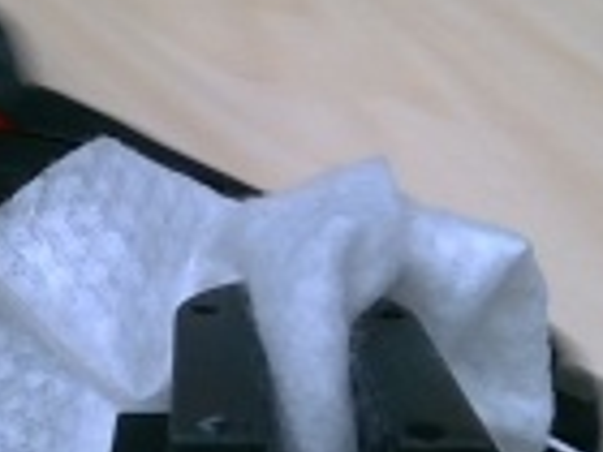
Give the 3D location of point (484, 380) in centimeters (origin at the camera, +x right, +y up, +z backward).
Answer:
(2.0, -1.7, -10.7)

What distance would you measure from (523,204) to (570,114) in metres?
0.026

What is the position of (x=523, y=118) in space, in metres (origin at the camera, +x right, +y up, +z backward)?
(0.044, 0.021, -0.196)

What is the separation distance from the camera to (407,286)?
102mm

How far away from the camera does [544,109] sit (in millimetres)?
198

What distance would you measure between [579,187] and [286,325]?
0.366ft

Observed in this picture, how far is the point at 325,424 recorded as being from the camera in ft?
0.279

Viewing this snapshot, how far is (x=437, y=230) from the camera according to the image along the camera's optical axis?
3.99 inches

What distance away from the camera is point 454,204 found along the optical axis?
0.183m

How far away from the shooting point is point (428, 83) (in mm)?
202

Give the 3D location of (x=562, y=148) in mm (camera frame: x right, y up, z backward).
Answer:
(50, 15, -192)

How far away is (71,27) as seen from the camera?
8.28 inches

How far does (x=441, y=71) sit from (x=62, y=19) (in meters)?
0.085

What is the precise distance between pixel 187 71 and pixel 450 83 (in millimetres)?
55

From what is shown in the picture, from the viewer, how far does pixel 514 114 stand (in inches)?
7.76

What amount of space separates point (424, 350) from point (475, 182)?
102 mm

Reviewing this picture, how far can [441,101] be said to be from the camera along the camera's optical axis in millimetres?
199
